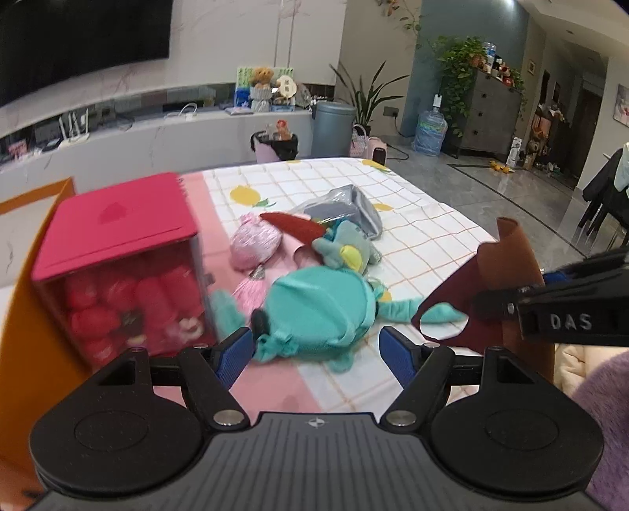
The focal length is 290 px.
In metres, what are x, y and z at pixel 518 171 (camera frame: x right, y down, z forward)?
(2.398, -1.077, 2.735)

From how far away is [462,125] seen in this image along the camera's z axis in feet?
7.477

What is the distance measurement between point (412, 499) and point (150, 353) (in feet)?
0.715

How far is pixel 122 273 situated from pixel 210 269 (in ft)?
0.492

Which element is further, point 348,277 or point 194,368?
point 348,277

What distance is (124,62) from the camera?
105.0 cm

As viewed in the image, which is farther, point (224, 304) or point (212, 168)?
point (212, 168)

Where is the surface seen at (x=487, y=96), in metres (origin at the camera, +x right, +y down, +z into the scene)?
(1.686, -1.636, 2.164)

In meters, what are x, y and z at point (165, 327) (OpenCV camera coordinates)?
(-0.110, 0.047, 0.192)

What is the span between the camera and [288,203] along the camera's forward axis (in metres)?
0.446

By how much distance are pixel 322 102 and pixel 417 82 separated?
3.798 ft

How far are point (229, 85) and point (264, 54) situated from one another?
0.302m

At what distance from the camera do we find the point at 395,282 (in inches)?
12.77

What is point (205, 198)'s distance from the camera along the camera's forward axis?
42.7 centimetres

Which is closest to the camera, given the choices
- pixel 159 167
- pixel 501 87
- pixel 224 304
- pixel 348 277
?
pixel 224 304

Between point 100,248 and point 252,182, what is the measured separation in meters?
0.365

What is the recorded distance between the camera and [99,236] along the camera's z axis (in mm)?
149

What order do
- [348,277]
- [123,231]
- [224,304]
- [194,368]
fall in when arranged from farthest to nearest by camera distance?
[348,277] → [224,304] → [123,231] → [194,368]

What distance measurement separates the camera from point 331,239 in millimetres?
315

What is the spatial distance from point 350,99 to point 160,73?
1.334 m

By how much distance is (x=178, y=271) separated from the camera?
7.06 inches

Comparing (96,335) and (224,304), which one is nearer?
(96,335)

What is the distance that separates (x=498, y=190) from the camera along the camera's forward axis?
1.952 m
